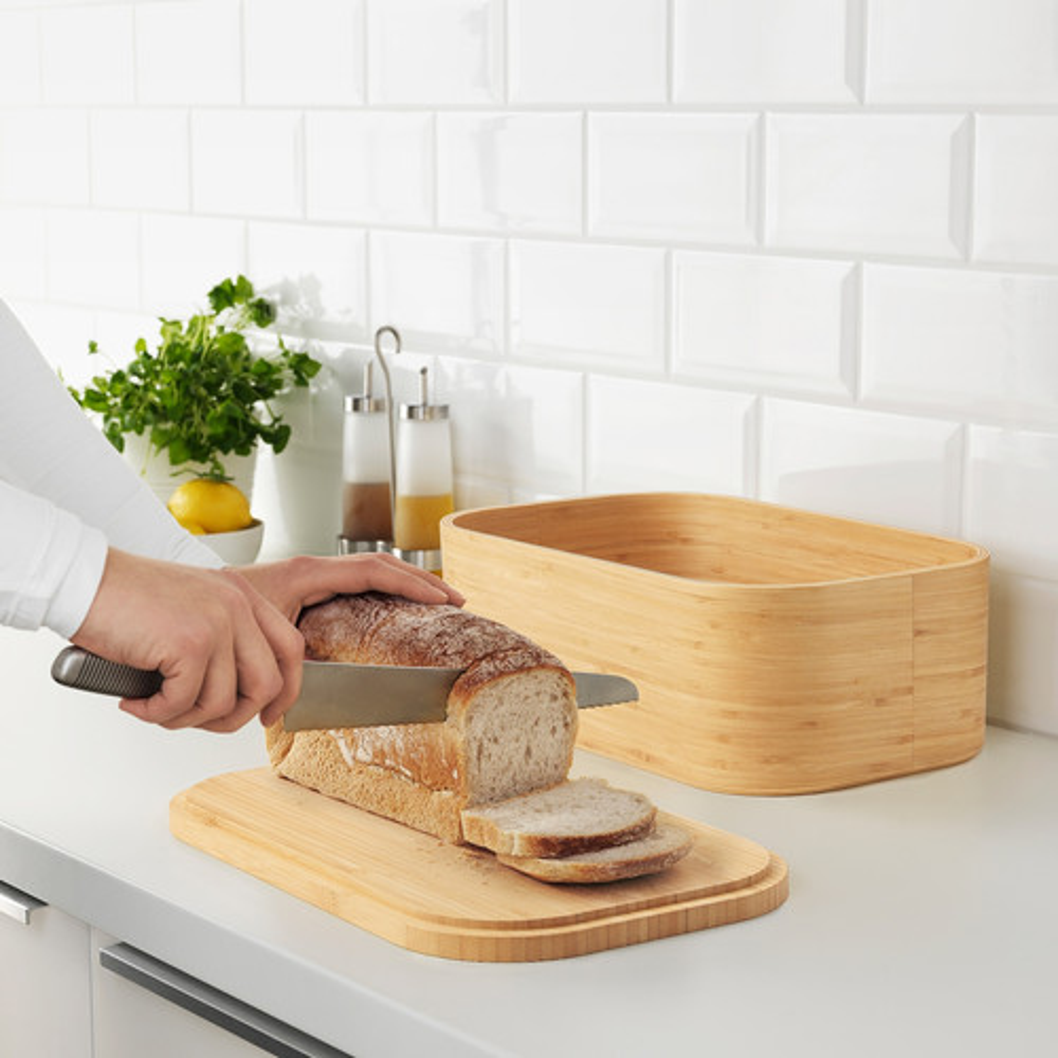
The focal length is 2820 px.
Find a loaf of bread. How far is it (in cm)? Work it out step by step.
Position in the image: (475, 748)
Edges: (301, 629), (665, 866)
Size in pixels = √((665 − 301)² + (866 − 629)²) = 434 px
True size ≈ 26.6 cm
Distance = focal length × true size / size in pixels = 2820 × 26.6 / 434 = 172.8 cm
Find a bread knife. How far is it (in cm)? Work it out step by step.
Position in the image: (335, 690)
Edges: (51, 673), (635, 699)
Size in pixels = √((635 − 51)² + (699 − 673)²) = 585 px
True size ≈ 35.3 cm
Distance = focal length × true size / size in pixels = 2820 × 35.3 / 585 = 170.2 cm
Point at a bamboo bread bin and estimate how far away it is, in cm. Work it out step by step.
Position in the image: (743, 633)
Edges: (443, 553), (984, 692)
Size in pixels = √((984 − 443)² + (692 − 553)²) = 559 px
True size ≈ 36.8 cm
Distance = focal length × true size / size in pixels = 2820 × 36.8 / 559 = 185.6 cm
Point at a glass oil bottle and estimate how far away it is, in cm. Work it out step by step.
Position in the image: (422, 479)
Edges: (420, 566), (426, 369)
Size in pixels = √((426 − 420)² + (566 − 369)²) = 197 px
True size ≈ 16.2 cm
Distance = focal length × true size / size in pixels = 2820 × 16.2 / 197 = 231.9 cm
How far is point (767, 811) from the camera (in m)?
1.809
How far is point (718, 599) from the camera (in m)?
1.807
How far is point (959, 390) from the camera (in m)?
1.955
